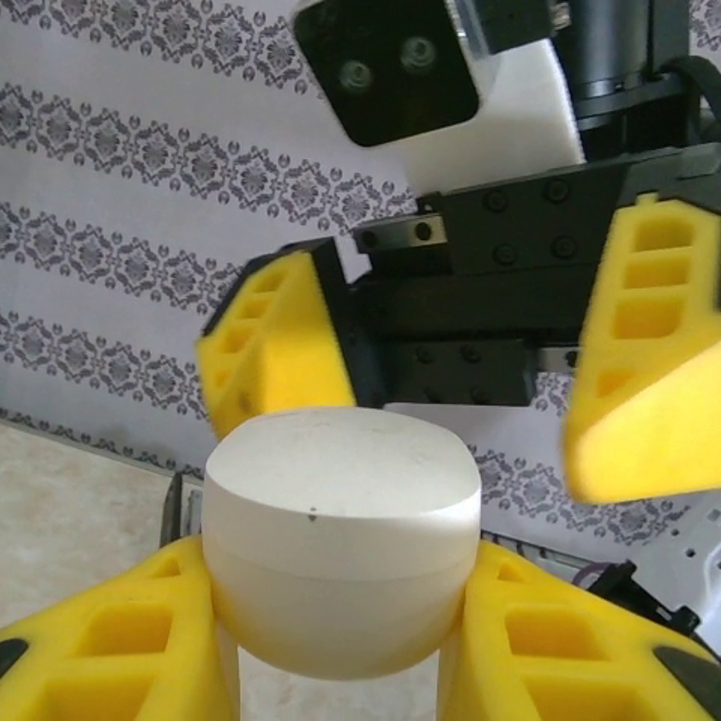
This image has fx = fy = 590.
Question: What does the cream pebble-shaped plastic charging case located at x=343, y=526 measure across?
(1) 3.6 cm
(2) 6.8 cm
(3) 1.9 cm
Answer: 1

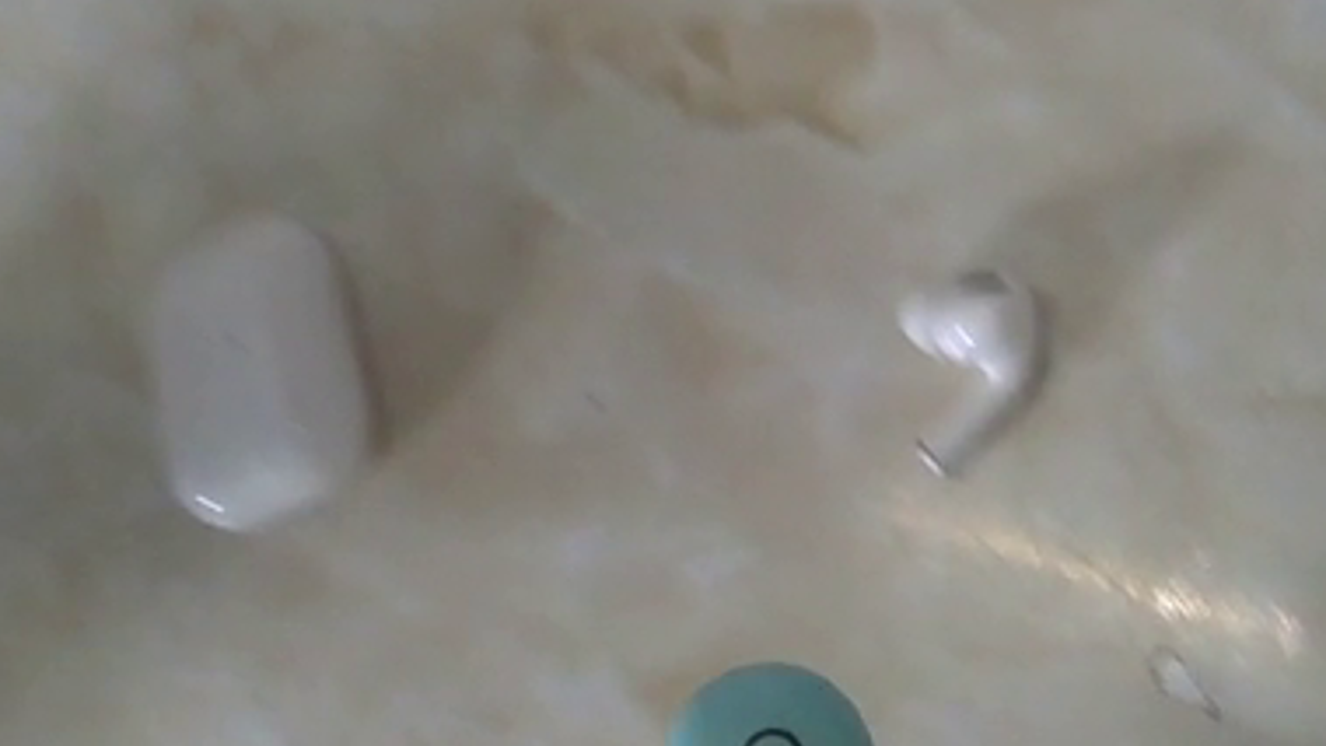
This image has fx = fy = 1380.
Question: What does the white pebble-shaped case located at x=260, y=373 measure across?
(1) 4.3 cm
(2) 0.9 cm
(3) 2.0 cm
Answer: 1

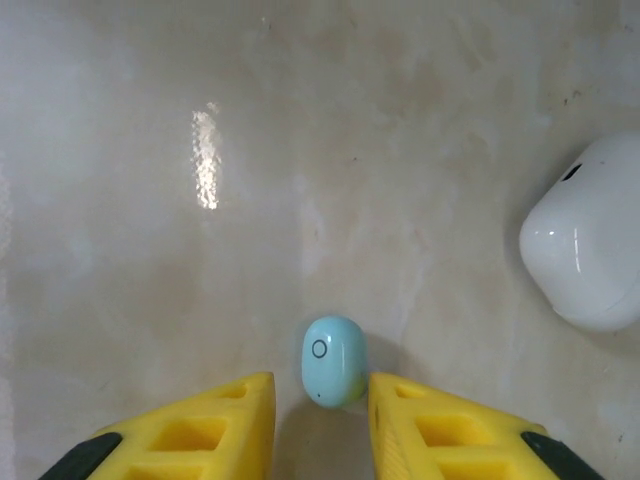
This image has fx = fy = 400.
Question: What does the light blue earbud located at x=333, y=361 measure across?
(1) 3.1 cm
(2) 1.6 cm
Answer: 2

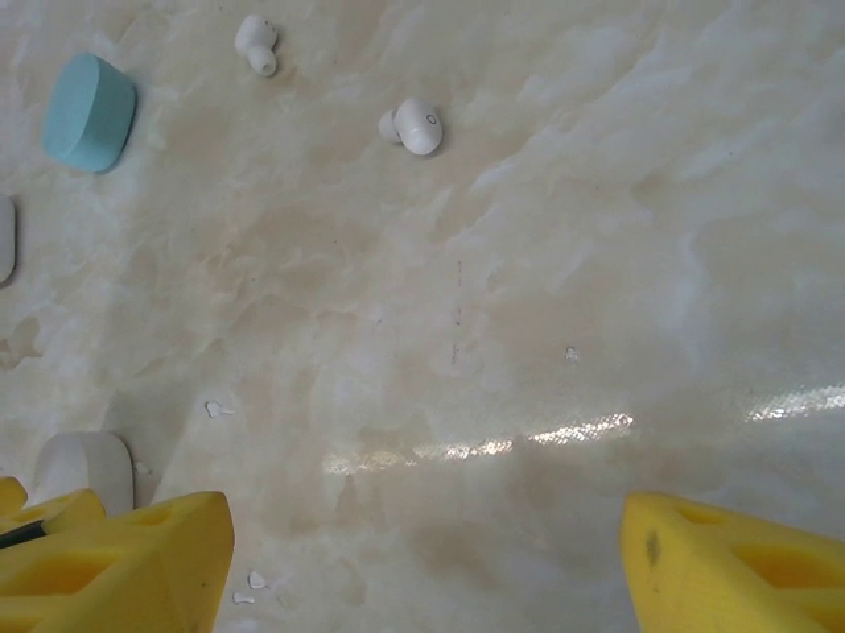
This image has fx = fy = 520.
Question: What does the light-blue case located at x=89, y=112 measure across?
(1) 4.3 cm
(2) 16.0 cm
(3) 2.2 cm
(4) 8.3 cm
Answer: 1

